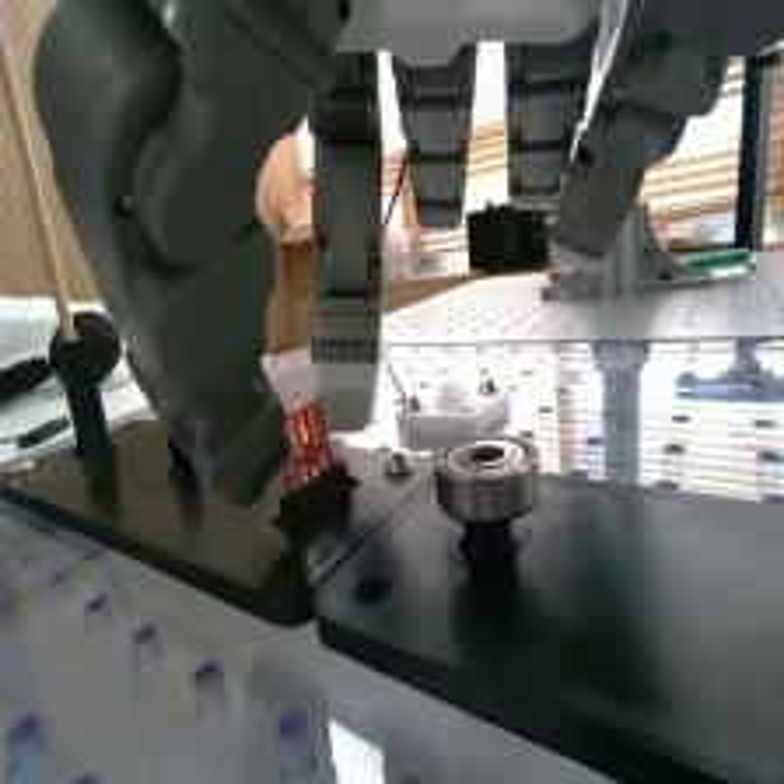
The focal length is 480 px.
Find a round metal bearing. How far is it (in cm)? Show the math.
Pixel: (495, 477)
Opposite edges: (439, 481), (537, 481)
Apparent size = 537 − 439 = 98 px
True size ≈ 2.1 cm
Depth = focal length × true size ÷ apparent size = 480 × 2.1 ÷ 98 = 10.3 cm
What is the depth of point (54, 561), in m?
0.153
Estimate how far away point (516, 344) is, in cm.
32.4
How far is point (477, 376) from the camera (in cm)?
26.7
